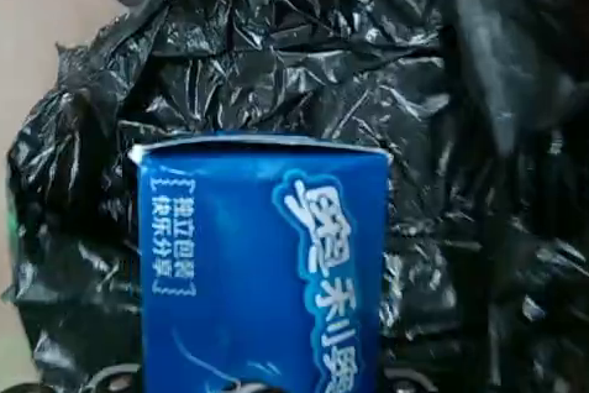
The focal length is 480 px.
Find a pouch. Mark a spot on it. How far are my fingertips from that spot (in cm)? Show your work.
Where the fingertips would meet: pixel (267, 340), depth ≈ 15.6 cm
Pouch: pixel (256, 289), depth ≈ 8.2 cm
Forward = object depth - fingertip depth = 8.2 - 15.6 = -7.4 cm
Right of the fingertips ≈ 0.2 cm
Down from the fingertips ≈ -3.3 cm
Total distance = √(forward² + right² + down²) = √((-7.4)² + 0.2² + (-3.3)²) = 8.1 cm
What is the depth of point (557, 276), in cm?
17.3
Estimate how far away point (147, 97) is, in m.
0.305
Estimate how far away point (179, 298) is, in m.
0.085
